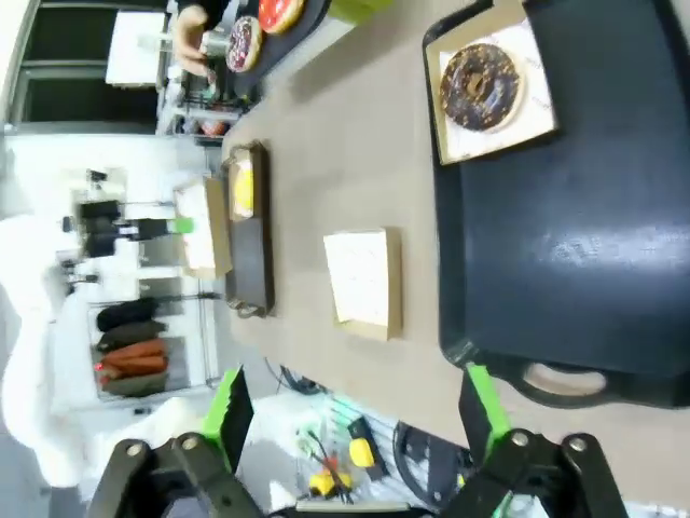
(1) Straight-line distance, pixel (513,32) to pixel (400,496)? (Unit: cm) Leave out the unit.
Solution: 83.4
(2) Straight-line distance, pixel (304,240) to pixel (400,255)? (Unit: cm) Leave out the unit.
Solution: 25.4
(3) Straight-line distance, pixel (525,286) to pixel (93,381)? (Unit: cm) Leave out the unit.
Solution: 407.7
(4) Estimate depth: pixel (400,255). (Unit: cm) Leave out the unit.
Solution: 50.2
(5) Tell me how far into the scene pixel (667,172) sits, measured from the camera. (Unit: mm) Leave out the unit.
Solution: 230
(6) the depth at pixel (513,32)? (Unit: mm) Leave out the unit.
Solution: 313
